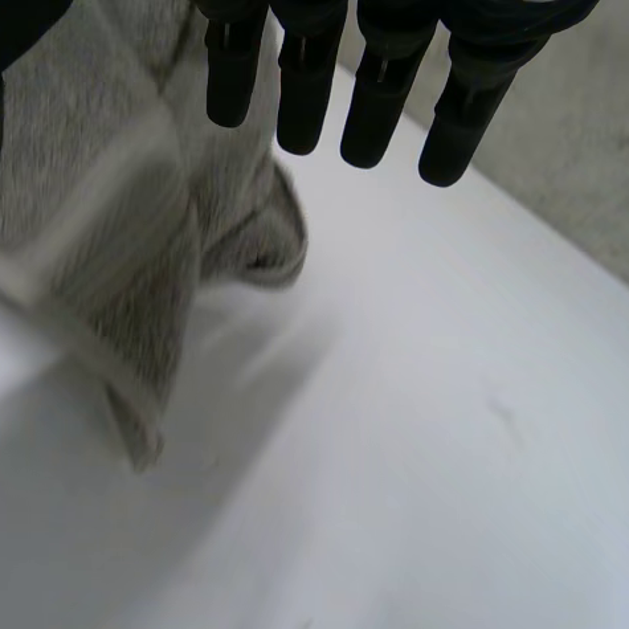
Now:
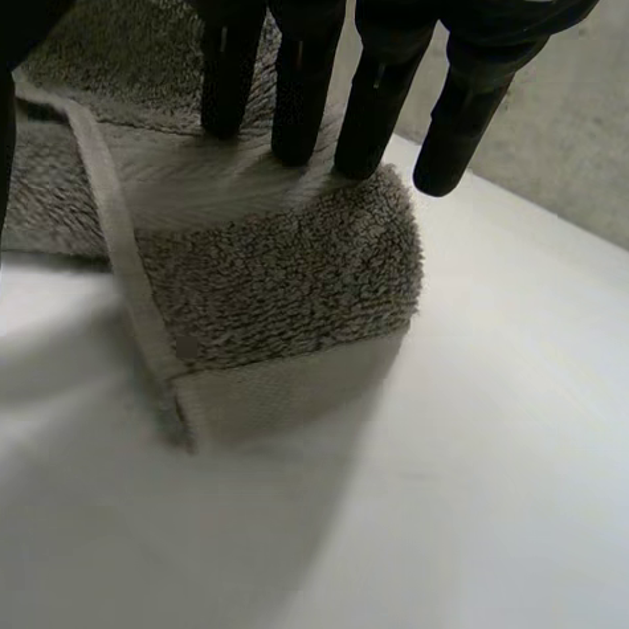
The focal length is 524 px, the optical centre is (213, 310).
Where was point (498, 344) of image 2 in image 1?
[353, 263]
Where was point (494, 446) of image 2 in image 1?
[320, 320]
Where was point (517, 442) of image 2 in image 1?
[336, 320]
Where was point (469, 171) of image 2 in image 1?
[407, 118]
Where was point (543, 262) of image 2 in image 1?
[428, 207]
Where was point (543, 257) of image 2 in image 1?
[431, 202]
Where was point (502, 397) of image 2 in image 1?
[339, 295]
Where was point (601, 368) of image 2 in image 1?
[424, 286]
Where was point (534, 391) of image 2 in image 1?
[363, 294]
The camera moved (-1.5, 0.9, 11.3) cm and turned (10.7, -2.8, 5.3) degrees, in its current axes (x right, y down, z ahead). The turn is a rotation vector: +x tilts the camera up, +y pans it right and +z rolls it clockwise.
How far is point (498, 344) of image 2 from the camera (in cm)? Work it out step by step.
In image 1: (353, 263)
Lens distortion: small
Corrected for the turn = (353, 263) rotated by (-10.7, 2.8, -5.3) degrees = (380, 347)
Disparity in x = 380 − 498 = -118 px
Pixels from centre = 380 − 213 = 167 px
Depth = (focal length × move right − pixels from centre × move ahead) ÷ disparity = (524 × (-1.5) − 167 × 11.3) ÷ (-118) = (-786 − 1887.1) ÷ (-118) = -2673.1 ÷ (-118) = 22.7 cm
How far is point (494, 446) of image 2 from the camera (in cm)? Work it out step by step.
In image 1: (320, 320)
Lens distortion: small
Corrected for the turn = (320, 320) rotated by (-10.7, 2.8, -5.3) degrees = (354, 408)
Disparity in x = 354 − 494 = -140 px
Pixels from centre = 354 − 213 = 141 px
Depth = (focal length × move right − pixels from centre × move ahead) ÷ disparity = (524 × (-1.5) − 141 × 11.3) ÷ (-140) = (-786 − 1593.3) ÷ (-140) = -2379.3 ÷ (-140) = 17.0 cm
